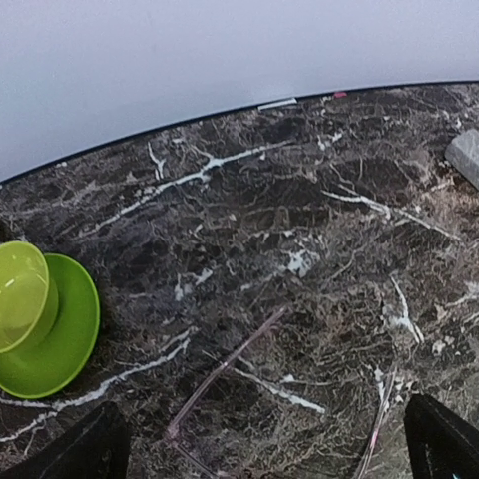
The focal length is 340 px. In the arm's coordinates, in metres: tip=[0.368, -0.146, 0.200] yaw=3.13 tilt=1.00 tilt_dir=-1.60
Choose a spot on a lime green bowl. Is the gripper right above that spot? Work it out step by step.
Lime green bowl: pixel (10, 294)
Where the gripper would land: (262, 434)
Gap right in the image ~ -0.261 m
Gap up in the image ~ 0.108 m
Image right, in the arm's axes = (cos(yaw), sin(yaw)) = (cos(3.13), sin(3.13)) = (-1.000, 0.012)
Image up, in the arm's axes = (-sin(yaw), cos(yaw)) = (-0.012, -1.000)
Move = gap right * image right + gap up * image up = -0.261 * (-1.000, 0.012) + 0.108 * (-0.012, -1.000) = (0.260, -0.111) m
New position = tip + move = (0.368, -0.146) + (0.260, -0.111) = (0.628, -0.257) m
Length of the move = sqrt(0.260**2 + (-0.111)**2) = 0.283 m
Lined up (within 0.02 m)? 0.283 >= 0.02, so no
